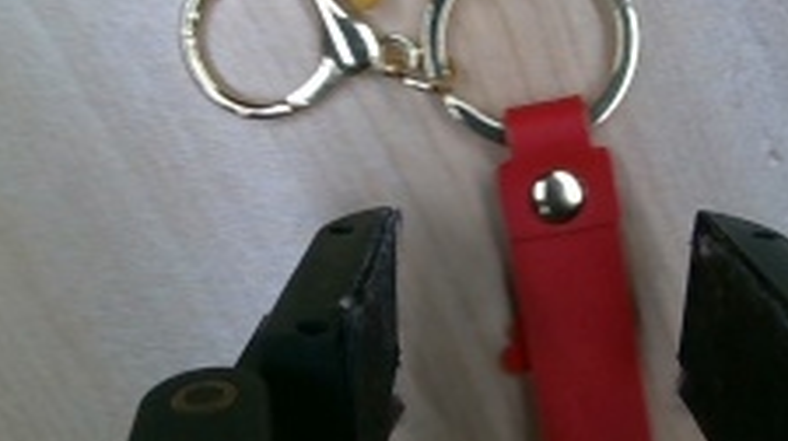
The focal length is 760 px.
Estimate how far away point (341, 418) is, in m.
0.072
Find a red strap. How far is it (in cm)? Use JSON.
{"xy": [586, 351], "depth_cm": 9.7}
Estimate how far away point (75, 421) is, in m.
0.124
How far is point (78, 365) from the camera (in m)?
0.121
